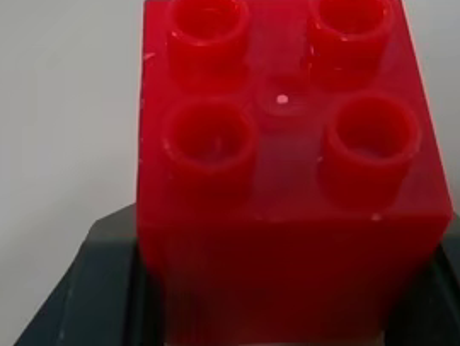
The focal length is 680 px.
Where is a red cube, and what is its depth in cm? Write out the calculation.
Location: (292, 195)
Edges: (140, 168), (438, 157)
Apparent span = √((438 − 140)² + (168 − 157)²) = 298 px
Physical span ≈ 3.1 cm
Depth = focal length × physical span / apparent span = 680 × 3.1 / 298 = 7.1 cm
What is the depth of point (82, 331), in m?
0.065
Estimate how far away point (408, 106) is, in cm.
7.4
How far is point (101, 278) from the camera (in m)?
0.071
